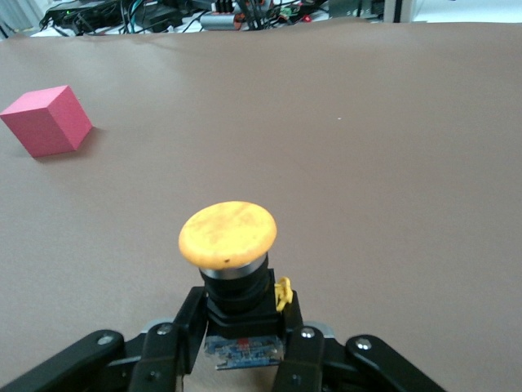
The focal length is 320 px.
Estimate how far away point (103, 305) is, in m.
0.217
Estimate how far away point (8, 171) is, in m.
0.374
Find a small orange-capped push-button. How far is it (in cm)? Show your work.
Location: (229, 234)
Opposite edges: (179, 240), (275, 230)
Apparent size = sqrt((275 - 179)**2 + (240 - 230)**2) = 97 px
True size ~ 3.7 cm
Depth = focal length * true size / apparent size = 320 * 3.7 / 97 = 12.2 cm
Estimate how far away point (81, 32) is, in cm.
87.3
